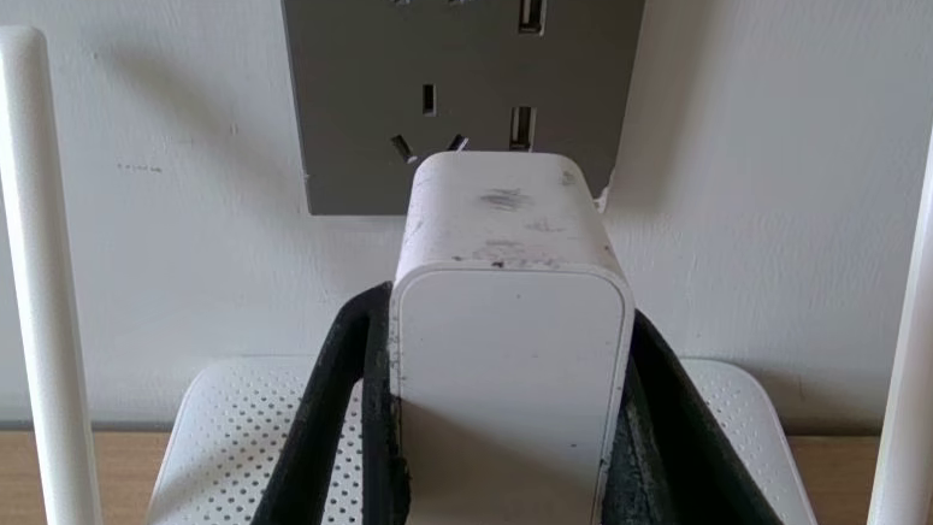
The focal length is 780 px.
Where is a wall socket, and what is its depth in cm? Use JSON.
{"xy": [462, 5], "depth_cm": 17.2}
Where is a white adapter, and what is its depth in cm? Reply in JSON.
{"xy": [511, 298], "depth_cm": 9.5}
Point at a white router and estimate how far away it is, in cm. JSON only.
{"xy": [243, 394], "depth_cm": 25.9}
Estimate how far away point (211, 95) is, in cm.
20.2
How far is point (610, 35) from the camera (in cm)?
17.9
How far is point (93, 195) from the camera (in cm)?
22.4
